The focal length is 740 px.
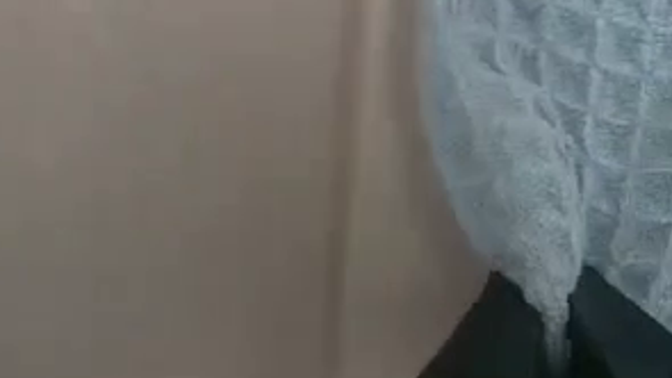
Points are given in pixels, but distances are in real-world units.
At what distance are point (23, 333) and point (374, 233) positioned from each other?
0.160 feet

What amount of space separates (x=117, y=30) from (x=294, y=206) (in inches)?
1.30

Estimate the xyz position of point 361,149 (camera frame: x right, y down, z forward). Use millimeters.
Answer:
(4, -6, 105)

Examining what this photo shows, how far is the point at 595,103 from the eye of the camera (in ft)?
0.35

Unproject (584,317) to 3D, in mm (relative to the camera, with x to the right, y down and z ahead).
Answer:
(29, 15, 84)

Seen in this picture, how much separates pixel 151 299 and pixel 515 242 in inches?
2.03

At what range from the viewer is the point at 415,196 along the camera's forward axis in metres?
0.11

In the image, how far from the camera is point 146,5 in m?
0.10

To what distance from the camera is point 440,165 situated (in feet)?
0.35

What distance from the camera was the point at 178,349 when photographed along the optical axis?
109mm

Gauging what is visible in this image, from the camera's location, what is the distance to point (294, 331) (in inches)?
4.30

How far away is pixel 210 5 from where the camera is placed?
10.4 cm

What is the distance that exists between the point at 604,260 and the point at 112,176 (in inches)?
2.82

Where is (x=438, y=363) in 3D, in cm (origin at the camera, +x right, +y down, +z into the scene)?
(1.0, 1.8, 7.5)

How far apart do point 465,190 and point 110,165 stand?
0.160 ft

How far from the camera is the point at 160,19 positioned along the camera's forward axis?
104 millimetres

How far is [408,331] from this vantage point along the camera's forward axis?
10.8cm

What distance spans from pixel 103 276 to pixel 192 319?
1.3 centimetres
